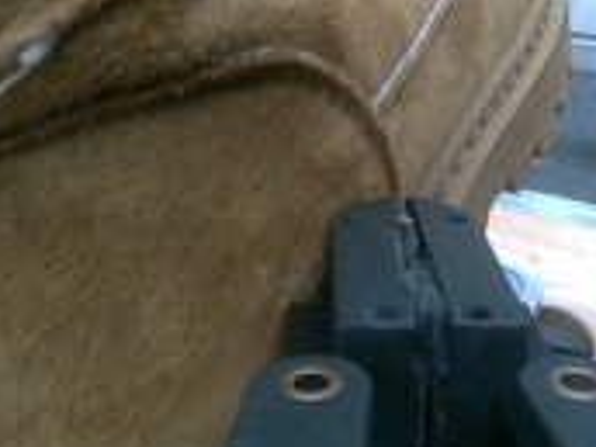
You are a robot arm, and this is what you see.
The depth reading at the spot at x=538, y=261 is 39.4 centimetres.
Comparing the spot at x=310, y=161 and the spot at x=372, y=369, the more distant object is the spot at x=310, y=161.
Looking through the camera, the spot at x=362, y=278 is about 8.9 centimetres away.
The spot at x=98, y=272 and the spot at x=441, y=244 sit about 5.1 centimetres from each other.
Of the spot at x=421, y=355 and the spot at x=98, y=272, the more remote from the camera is the spot at x=98, y=272.
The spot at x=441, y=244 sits 10.1 centimetres from the camera.
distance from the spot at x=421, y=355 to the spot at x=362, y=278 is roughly 1.2 centimetres
